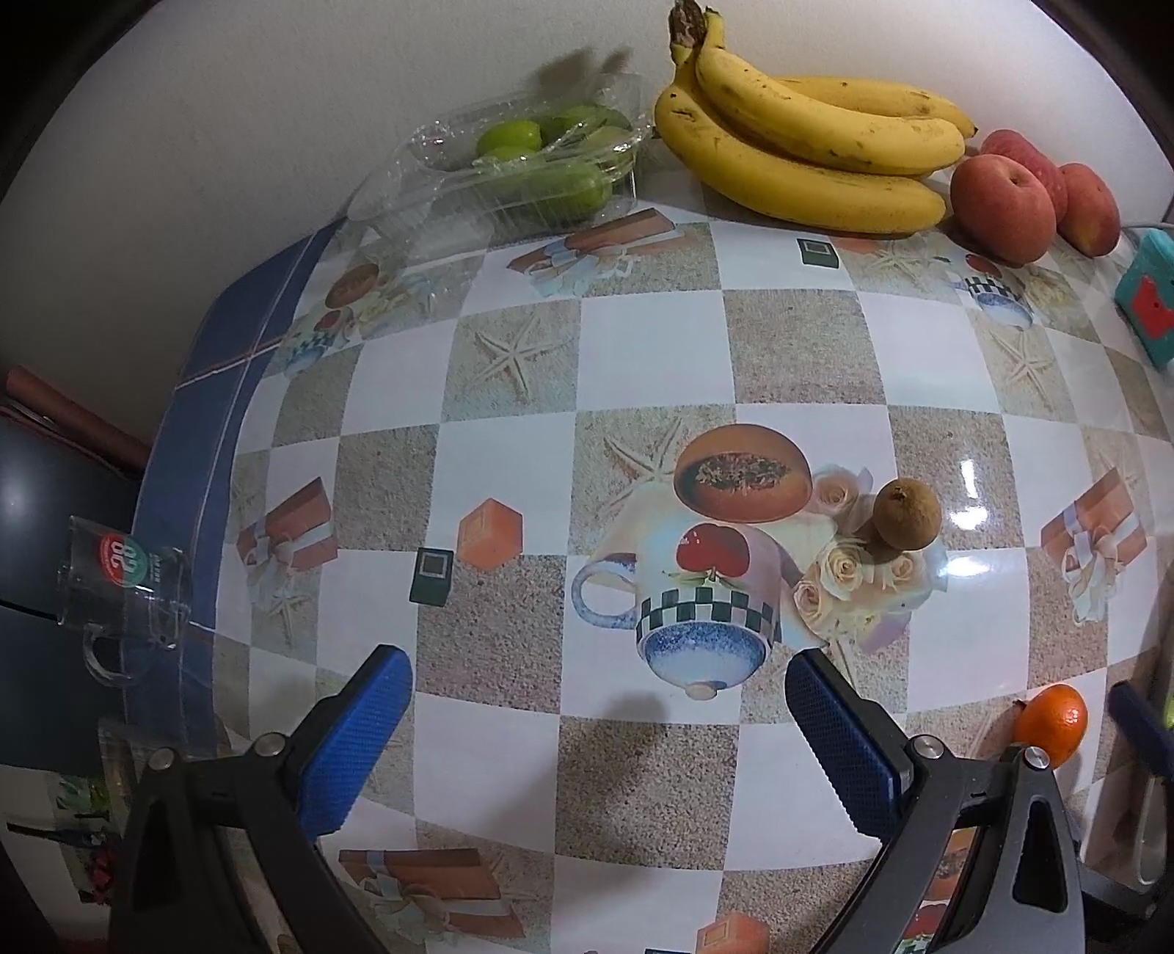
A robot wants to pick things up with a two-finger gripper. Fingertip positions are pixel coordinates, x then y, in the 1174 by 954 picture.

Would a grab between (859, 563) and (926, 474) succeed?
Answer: Yes

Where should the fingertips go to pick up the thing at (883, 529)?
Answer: [[868, 464], [928, 578]]

